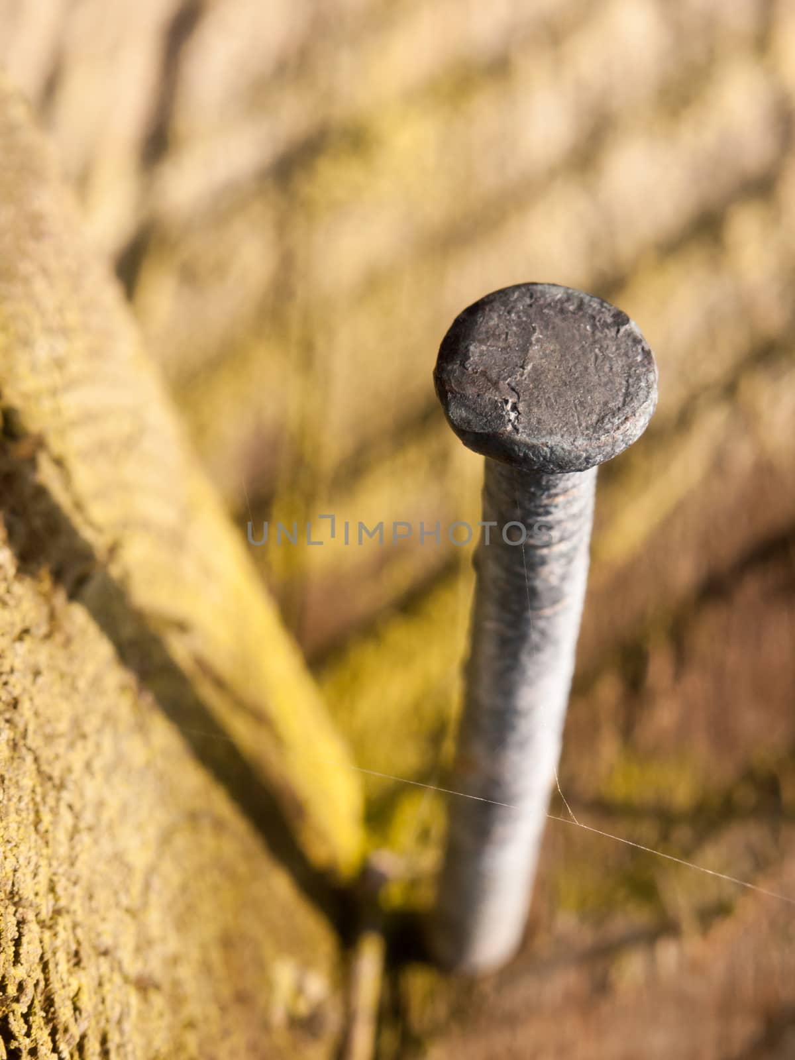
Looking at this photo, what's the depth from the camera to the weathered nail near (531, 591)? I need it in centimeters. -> 5.1
